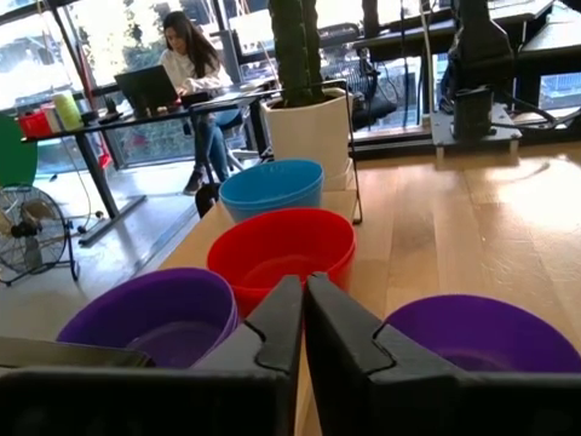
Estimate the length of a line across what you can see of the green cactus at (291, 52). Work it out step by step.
True size ≈ 6.1 cm
Edge pixels: (276, 54), (318, 51)
Size in pixels = √((318 − 276)² + (54 − 51)²) = 42 px
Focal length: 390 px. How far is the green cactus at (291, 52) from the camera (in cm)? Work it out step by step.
Depth = focal length × true size / size in pixels = 390 × 6.1 / 42 = 56.6 cm
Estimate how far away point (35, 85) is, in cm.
376.9
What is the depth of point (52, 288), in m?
2.320
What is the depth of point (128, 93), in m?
2.455
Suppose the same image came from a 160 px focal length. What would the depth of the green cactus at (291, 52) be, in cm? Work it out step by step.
Depth = focal length × true size / size in pixels = 160 × 6.1 / 42 = 23.2 cm
